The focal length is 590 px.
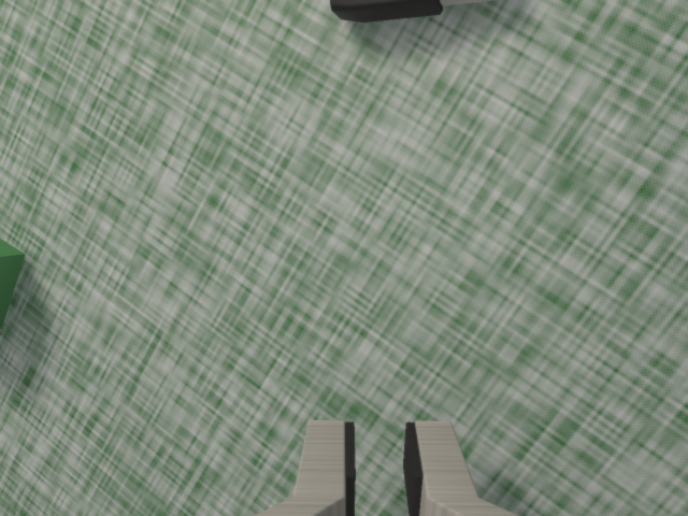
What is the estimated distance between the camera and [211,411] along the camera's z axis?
7.36 inches

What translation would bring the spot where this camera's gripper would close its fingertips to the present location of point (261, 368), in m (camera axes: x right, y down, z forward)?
(-0.034, -0.012, 0.033)

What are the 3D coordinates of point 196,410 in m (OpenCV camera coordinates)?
(-0.047, 0.049, 0.189)

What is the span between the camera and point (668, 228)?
14.3 centimetres

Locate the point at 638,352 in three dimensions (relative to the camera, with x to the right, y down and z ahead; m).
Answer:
(0.074, 0.024, 0.148)

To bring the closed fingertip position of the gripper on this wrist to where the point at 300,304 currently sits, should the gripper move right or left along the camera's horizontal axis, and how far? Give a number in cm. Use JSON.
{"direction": "left", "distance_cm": 2.2}

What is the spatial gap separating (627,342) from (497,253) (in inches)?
1.53

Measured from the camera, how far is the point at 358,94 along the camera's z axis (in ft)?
0.534

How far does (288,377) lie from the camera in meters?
0.178

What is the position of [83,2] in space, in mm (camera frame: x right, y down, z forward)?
(-82, -80, 186)

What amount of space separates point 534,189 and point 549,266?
0.066ft

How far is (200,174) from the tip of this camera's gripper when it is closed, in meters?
0.095

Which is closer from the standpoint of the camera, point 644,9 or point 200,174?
point 644,9

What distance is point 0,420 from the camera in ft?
0.703

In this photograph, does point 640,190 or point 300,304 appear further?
point 300,304

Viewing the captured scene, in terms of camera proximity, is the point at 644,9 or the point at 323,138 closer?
the point at 644,9

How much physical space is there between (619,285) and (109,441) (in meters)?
0.167

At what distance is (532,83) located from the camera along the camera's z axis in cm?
14.9

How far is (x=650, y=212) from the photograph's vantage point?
14.4cm

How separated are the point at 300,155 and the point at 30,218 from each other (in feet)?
0.330

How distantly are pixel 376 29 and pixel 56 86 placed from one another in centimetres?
10.8

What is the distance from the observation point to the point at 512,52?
150 mm

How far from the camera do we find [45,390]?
206 millimetres

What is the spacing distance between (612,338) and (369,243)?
2.66 inches
